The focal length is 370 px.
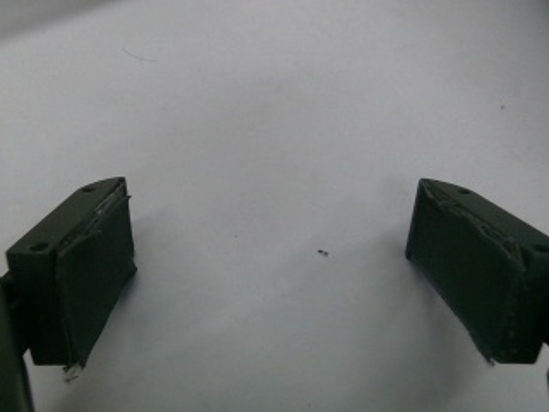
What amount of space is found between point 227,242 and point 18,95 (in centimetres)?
9.0

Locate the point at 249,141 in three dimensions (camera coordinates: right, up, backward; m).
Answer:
(-0.008, 0.021, -0.120)

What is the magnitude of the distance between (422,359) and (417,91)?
89mm

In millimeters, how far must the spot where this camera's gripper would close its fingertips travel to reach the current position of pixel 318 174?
20

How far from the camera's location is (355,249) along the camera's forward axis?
0.350 ft

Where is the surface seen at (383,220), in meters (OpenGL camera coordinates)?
(0.032, -0.004, -0.111)

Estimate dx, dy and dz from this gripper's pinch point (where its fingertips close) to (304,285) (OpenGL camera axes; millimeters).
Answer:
(6, -15, 13)

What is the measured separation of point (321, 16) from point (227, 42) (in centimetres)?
4.0

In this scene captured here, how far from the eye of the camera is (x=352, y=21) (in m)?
0.15

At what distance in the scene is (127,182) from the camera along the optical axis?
0.357ft

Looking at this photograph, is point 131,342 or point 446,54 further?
point 446,54

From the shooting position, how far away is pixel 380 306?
0.328 ft

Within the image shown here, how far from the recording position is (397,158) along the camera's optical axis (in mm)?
122

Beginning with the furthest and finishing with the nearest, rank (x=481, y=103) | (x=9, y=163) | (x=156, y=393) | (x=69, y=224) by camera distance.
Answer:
(x=481, y=103)
(x=9, y=163)
(x=156, y=393)
(x=69, y=224)

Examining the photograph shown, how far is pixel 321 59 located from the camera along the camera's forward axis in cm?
13.9

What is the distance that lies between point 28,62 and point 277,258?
0.373 ft

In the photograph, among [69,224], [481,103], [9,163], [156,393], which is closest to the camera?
[69,224]

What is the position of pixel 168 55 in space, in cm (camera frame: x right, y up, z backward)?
(-3.9, 5.5, -13.3)

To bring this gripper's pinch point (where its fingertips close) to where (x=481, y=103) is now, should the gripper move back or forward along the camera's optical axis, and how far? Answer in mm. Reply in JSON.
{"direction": "forward", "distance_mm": 23}

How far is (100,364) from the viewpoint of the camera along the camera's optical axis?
87 millimetres

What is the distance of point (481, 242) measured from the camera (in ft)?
0.22

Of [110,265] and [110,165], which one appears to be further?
[110,165]

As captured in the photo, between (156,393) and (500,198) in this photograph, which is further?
(500,198)

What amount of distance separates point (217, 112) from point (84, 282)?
0.251 feet

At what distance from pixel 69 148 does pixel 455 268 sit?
11.1 cm

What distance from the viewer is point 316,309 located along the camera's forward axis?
0.322 feet

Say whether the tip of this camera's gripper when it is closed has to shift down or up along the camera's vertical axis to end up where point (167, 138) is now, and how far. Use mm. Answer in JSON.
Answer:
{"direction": "up", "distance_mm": 28}
